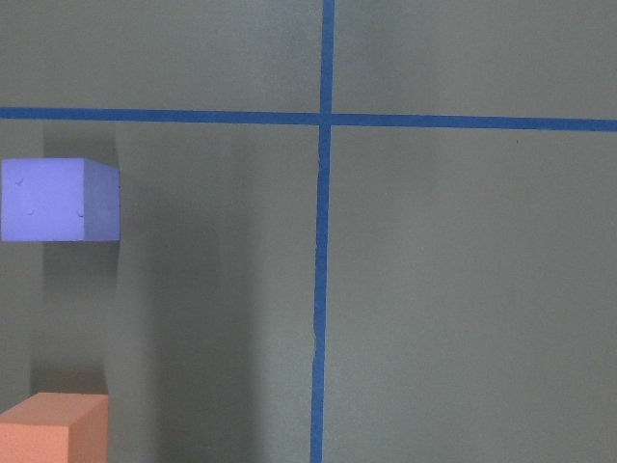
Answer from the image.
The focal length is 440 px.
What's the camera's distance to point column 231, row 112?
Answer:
38.2 centimeters.
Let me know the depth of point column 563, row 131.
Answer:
38.2 centimeters.
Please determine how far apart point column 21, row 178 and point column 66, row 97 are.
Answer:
9.9 centimeters.
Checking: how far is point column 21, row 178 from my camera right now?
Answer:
32.0 centimeters.
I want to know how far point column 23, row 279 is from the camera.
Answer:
37.9 centimeters.
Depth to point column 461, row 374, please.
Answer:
37.9 centimeters.
